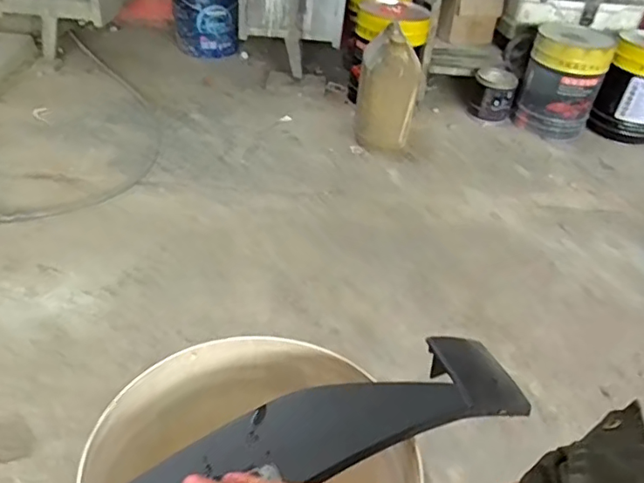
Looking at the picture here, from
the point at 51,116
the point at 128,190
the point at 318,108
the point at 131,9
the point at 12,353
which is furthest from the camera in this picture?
the point at 131,9

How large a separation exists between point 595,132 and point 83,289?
1.691 m

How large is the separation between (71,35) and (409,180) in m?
1.434

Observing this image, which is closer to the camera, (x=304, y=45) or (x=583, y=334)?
(x=583, y=334)

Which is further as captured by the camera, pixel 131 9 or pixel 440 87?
pixel 131 9

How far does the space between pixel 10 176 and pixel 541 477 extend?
151.3 centimetres

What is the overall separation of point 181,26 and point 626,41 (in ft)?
5.101

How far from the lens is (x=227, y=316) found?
114.3 cm

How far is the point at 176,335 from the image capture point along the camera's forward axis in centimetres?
107.4

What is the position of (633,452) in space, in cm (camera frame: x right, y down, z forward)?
(19.6, 13.4, 34.4)

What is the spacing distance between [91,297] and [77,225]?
24.7 cm

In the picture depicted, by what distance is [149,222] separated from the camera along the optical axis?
1.338 m

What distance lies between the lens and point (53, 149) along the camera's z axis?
1.583m

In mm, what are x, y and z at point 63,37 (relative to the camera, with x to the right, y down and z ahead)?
(-975, -768, 2052)

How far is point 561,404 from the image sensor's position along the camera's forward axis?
100.7 centimetres

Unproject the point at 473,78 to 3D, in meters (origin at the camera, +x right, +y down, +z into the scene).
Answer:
(0.536, -0.577, 1.929)

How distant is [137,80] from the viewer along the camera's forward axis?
1919mm

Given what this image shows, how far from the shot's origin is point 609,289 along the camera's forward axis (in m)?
1.304

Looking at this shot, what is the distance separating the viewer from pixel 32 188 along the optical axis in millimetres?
1385

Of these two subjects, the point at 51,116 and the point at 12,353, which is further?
the point at 51,116

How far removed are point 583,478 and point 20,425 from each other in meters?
0.859

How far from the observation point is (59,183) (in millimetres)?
1417

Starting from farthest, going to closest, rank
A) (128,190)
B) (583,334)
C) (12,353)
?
1. (128,190)
2. (583,334)
3. (12,353)
